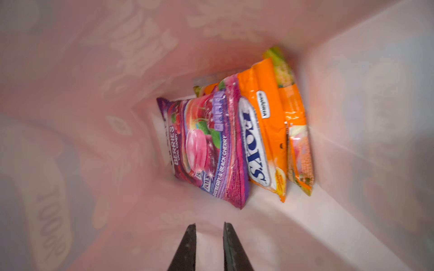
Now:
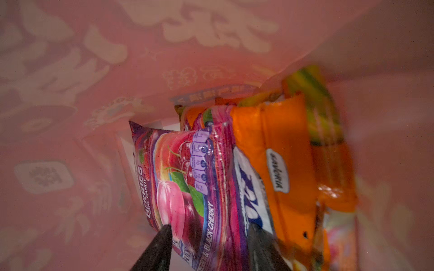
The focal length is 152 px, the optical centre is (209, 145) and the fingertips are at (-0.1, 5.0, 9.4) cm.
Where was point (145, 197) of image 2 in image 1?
[175, 149]
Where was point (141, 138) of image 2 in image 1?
[172, 106]
